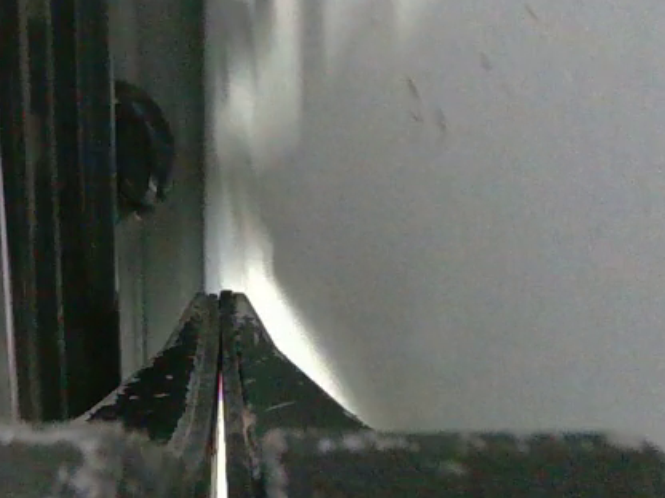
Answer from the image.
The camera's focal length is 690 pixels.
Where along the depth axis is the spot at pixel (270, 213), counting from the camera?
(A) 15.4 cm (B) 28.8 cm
A
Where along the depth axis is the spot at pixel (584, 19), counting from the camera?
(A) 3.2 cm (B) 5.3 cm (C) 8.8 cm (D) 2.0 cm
C
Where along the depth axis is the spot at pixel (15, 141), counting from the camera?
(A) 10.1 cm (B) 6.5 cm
A
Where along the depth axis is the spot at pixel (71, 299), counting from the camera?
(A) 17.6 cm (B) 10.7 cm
B
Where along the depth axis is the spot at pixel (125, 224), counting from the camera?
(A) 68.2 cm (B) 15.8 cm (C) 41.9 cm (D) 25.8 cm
B
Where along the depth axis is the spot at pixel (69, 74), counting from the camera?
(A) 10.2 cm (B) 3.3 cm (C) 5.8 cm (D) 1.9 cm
A
